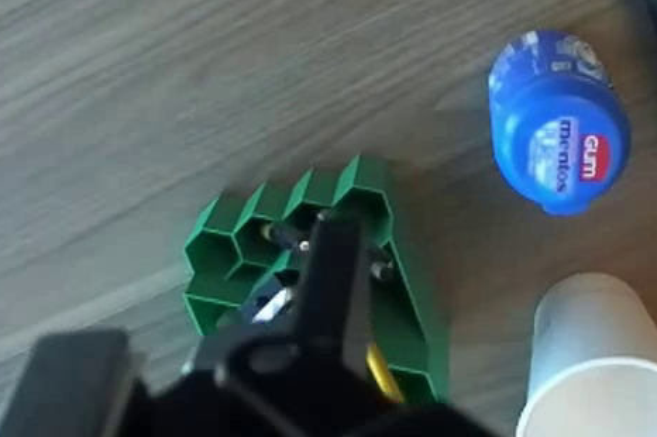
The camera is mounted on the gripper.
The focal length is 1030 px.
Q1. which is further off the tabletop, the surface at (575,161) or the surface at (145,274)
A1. It's the surface at (575,161).

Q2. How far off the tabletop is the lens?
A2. The camera is at 49.1 centimeters.

